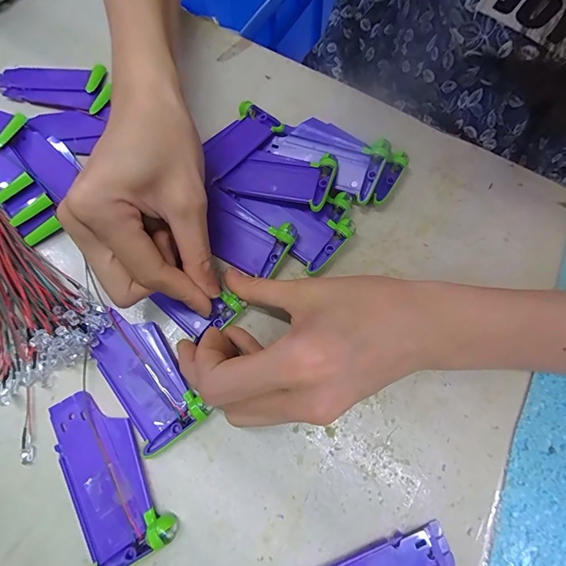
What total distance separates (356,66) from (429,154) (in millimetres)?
225

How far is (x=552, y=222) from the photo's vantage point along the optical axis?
23.6 cm

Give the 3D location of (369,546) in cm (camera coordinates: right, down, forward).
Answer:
(4.4, 13.6, 17.2)

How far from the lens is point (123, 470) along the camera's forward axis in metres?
0.177

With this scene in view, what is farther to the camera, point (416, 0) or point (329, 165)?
point (416, 0)

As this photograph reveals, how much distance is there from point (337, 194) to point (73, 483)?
226 mm

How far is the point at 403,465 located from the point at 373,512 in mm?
29

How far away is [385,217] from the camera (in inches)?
9.28

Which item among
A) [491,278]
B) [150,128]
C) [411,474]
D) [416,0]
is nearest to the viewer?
[150,128]

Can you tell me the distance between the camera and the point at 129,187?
0.504 feet

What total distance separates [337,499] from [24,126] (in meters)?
0.317

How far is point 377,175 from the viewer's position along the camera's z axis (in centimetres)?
22.4

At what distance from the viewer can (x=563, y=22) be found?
0.613 feet

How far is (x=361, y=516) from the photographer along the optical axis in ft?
0.579

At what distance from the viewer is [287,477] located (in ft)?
0.597

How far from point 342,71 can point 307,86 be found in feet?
0.480

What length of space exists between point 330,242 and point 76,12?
1.027ft

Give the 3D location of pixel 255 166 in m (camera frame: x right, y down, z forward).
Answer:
(-0.020, -0.083, 0.236)

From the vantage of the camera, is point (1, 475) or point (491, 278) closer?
point (1, 475)

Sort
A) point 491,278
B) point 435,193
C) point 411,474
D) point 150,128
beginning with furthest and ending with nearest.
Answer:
point 435,193 > point 491,278 > point 411,474 > point 150,128

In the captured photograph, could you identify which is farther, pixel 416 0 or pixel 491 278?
pixel 416 0

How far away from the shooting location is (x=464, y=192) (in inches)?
9.56

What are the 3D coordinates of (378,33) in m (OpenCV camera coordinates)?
(0.107, -0.277, 0.371)
